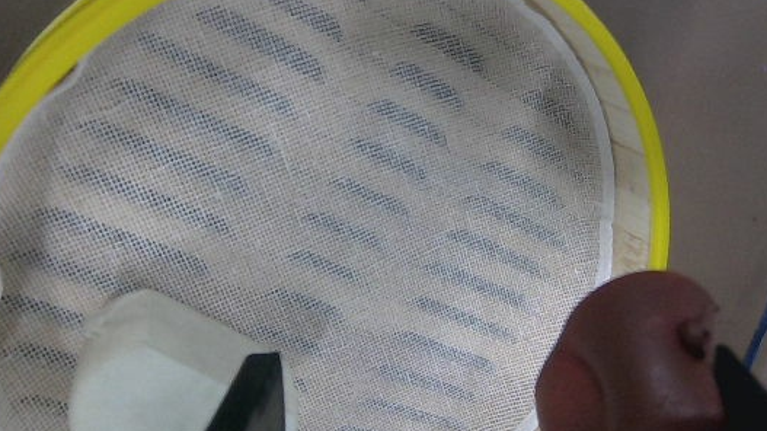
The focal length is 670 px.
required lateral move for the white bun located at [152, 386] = left
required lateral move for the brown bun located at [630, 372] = right
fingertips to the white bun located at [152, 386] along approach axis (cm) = 4.2
